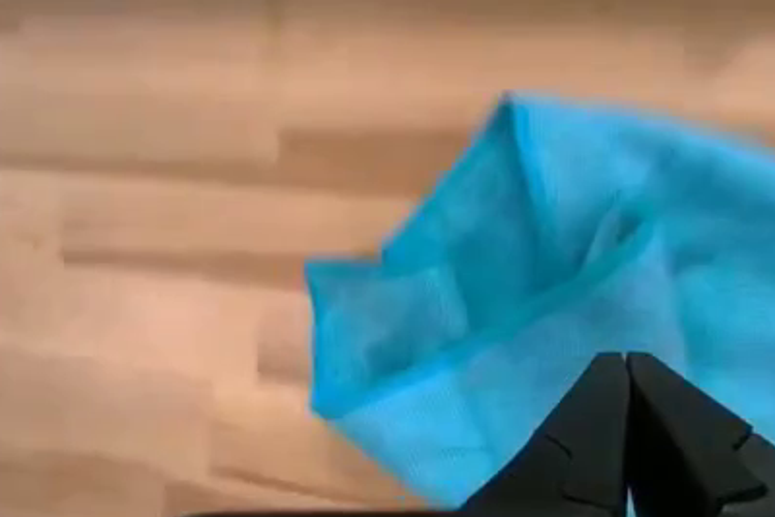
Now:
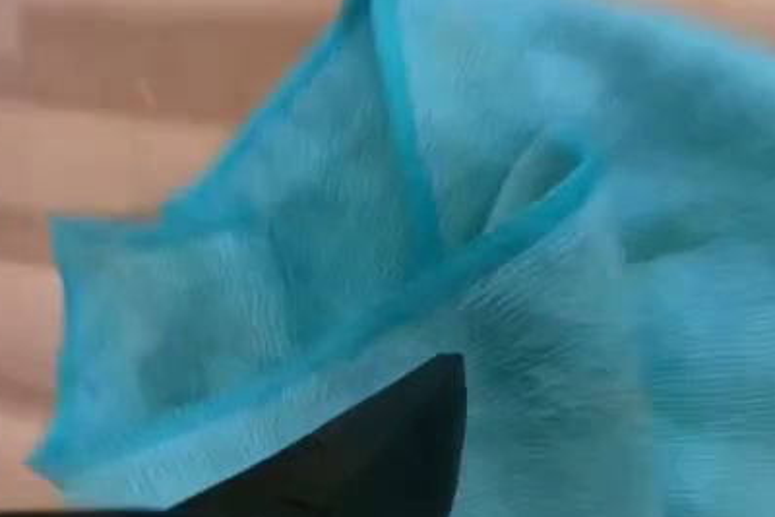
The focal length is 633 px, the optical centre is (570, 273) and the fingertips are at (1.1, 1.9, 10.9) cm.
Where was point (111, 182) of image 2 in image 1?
[343, 237]
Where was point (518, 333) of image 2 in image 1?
[610, 318]
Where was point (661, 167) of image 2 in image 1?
[688, 216]
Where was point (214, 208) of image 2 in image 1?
[412, 250]
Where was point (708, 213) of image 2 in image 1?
[715, 243]
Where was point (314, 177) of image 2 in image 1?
[476, 229]
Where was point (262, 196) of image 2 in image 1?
[444, 242]
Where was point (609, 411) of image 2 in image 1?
[663, 362]
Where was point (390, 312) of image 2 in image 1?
[531, 310]
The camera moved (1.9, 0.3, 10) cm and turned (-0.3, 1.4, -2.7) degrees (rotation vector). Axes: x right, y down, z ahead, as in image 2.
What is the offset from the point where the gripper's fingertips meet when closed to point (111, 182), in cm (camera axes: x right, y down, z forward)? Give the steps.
Same point in image 1: (343, 237)
Lens distortion: small
Without the rotation = (343, 237) rotated by (0.3, -1.4, 2.7) degrees = (327, 222)
Disparity in x = 327 − 111 = 216 px
Pixels from centre = 327 − 570 = -243 px
Depth = (focal length × move right − pixels from centre × move ahead) / disparity = (633 × 1.9 − (-243) × 10) / 216 = (1202.7 − (-2430)) / 216 = 3632.7 / 216 = 16.8 cm
Right of the camera ≈ -12.4 cm
Down from the camera ≈ -2.4 cm
From the fingertips = (right, down, depth) − fingertips = (-12.4, -2.4, 16.8) − (1.1, 1.9, 10.9) = (-13.5, -4.3, 5.9) cm
Would closing now pinch that exact spot? no
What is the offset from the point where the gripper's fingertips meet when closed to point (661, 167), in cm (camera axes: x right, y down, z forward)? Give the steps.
Same point in image 1: (688, 216)
Lens distortion: small
Without the rotation = (688, 216) rotated by (0.3, -1.4, 2.7) degrees = (675, 218)
Disparity in y = 218 − 167 = 51 px
Pixels from centre = 218 − 273 = -55 px
Depth = (focal length × move down − pixels from centre × move ahead) / disparity = (633 × 0.3 − (-55) × 10) / 51 = (189.9 − (-550)) / 51 = 739.9 / 51 = 14.5 cm
Right of the camera = (x − centre x) × depth / focal length = (661 − 570) × 14.5 / 633 = 2.1 cm
Down from the camera = (y − centre y) × depth / focal length = (167 − 273) × 14.5 / 633 = -2.4 cm
From the fingertips = (right, down, depth) − fingertips = (2.1, -2.4, 14.5) − (1.1, 1.9, 10.9) = (1.0, -4.3, 3.6) cm
Would closing now pinch that exact spot? no
